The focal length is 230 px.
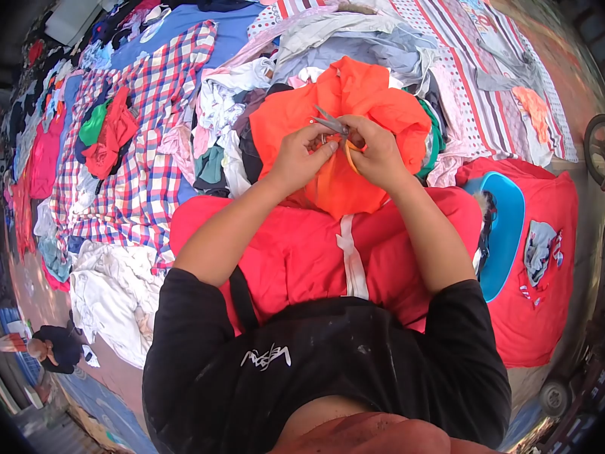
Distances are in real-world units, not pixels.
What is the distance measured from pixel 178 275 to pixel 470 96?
127.1 centimetres

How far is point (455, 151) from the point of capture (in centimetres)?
68.7

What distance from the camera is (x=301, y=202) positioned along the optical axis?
2.153 ft

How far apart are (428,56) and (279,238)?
2.505ft

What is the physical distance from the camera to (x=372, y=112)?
484mm

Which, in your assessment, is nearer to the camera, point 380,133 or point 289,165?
point 380,133

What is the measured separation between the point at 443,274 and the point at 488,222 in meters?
0.658

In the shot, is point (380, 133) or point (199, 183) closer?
point (380, 133)

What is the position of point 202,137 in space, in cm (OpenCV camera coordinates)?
(-39.4, -34.7, 80.6)

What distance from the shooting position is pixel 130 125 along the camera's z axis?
89.6 centimetres

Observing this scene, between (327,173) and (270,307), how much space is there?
0.284 meters

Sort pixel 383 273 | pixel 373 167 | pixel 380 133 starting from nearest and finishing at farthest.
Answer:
pixel 380 133
pixel 373 167
pixel 383 273

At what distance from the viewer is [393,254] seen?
452mm

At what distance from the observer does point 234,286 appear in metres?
0.421

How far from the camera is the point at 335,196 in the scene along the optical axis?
486 mm

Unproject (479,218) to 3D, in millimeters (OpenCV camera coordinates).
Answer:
(362, -12, 373)

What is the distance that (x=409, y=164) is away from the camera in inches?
23.23

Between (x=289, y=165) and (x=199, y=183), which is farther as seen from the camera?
(x=199, y=183)

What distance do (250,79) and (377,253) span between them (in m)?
0.753

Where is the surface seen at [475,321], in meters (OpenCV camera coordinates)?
(0.249, 0.141, 0.247)

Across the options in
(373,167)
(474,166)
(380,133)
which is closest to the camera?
(380,133)

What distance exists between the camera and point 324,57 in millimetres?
671

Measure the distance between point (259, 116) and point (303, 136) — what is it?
0.312 metres
